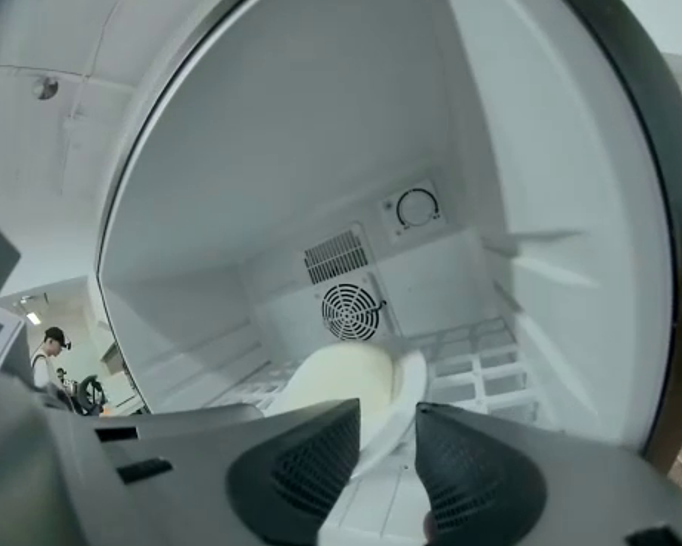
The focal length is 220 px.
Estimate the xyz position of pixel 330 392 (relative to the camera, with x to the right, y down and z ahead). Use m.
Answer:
(-0.009, 0.080, 0.139)

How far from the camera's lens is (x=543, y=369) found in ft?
0.24

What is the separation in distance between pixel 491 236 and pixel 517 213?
68mm

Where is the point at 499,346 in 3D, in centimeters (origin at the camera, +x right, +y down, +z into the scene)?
(12.3, 5.8, 14.1)

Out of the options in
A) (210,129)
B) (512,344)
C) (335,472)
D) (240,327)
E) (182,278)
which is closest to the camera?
(335,472)

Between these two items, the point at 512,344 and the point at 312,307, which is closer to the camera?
the point at 512,344

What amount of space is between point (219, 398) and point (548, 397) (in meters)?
0.35

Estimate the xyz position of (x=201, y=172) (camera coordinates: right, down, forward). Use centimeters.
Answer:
(-8.8, -6.3, 12.9)

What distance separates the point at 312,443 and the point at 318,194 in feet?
0.70

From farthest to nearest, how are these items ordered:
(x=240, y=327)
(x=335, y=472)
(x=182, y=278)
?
(x=240, y=327), (x=182, y=278), (x=335, y=472)

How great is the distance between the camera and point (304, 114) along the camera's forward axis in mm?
109

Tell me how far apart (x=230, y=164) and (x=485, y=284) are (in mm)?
242

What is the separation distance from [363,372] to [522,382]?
0.10m

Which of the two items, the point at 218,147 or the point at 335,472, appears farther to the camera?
the point at 218,147

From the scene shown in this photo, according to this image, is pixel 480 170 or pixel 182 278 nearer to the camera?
pixel 480 170

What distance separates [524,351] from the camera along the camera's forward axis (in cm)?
10.6

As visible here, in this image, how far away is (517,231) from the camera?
72mm

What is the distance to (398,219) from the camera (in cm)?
23.7

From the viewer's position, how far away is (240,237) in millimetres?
267

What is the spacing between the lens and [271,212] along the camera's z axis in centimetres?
23.1

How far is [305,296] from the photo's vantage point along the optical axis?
31.3cm

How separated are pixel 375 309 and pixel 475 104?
0.737 feet

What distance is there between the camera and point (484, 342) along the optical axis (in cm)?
16.1
